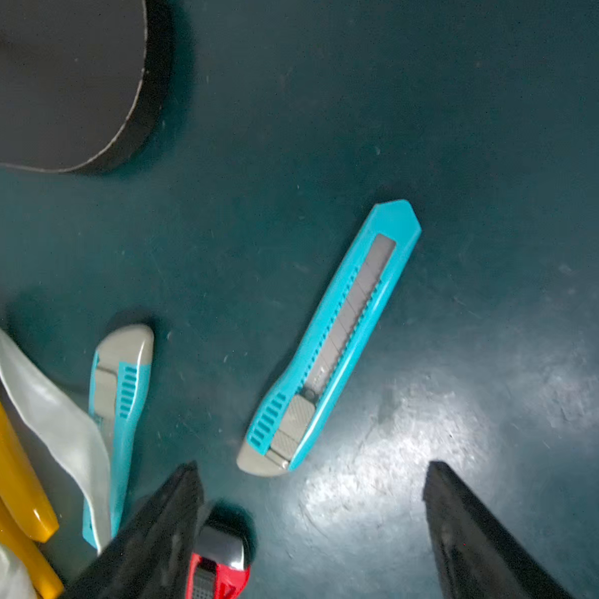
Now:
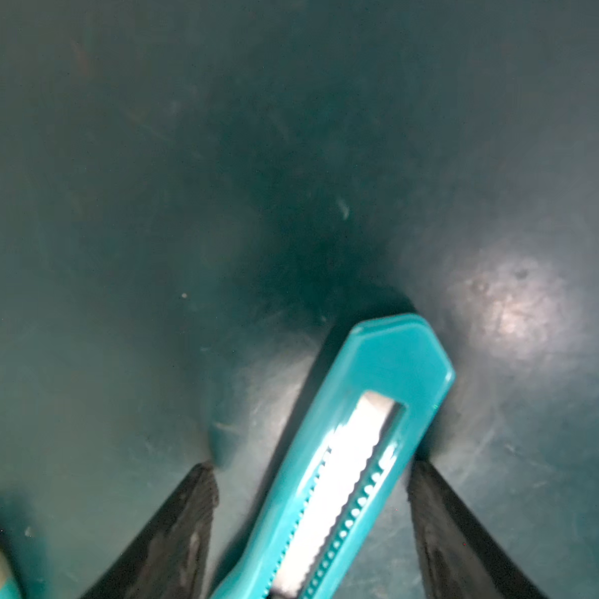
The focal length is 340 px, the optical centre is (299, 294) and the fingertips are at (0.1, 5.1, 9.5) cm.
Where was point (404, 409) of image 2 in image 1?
[396, 245]
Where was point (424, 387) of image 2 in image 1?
[406, 234]
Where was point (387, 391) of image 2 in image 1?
[388, 233]
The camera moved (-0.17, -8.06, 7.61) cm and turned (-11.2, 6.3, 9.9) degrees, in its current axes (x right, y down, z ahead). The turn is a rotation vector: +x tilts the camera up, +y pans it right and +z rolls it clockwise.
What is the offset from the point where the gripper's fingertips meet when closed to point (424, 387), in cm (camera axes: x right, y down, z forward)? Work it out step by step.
In image 1: (406, 234)
Lens distortion: small
With the camera's turn undone = (406, 234) rotated by (11.2, -6.3, -9.9) degrees = (353, 150)
Disparity in y = 150 - 387 = -237 px
Pixels from centre = 150 - 294 = -144 px
Depth = (focal length * move down - pixels from centre * move ahead) / disparity = (340 * (-8.06) - (-144) * 7.61) / (-237) = (-2740.4 - (-1095.84)) / (-237) = -1644.56 / (-237) = 6.9 cm
Right of the camera = (x - centre x) * depth / focal length = (424 - 299) * 6.9 / 340 = 2.5 cm
Down from the camera = (y - centre y) * depth / focal length = (387 - 294) * 6.9 / 340 = 1.9 cm
Offset = (right, down, depth) - fingertips = (2.5, 1.9, 6.9) - (0.1, 5.1, 9.5) = (2.4, -3.2, -2.6) cm
Between the fingers? no
